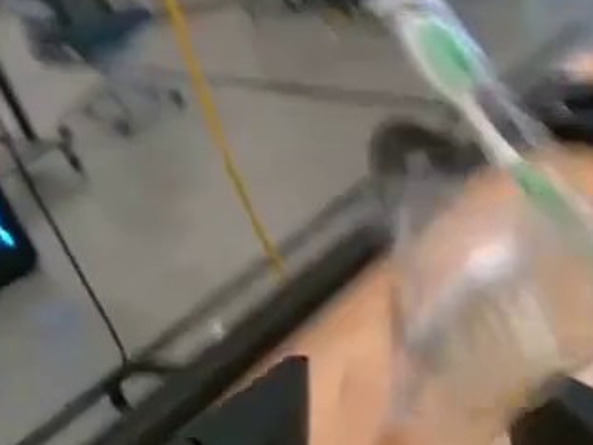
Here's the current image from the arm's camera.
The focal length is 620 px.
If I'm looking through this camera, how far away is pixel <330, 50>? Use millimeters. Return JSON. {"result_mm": 3752}
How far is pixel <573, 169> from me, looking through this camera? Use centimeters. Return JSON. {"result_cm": 39.8}
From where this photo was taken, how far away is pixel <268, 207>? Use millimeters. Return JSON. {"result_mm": 2287}
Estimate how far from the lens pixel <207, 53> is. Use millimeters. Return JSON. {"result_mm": 4316}
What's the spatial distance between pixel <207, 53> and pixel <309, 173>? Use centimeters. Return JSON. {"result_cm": 219.7}
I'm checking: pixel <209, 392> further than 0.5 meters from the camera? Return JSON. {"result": false}
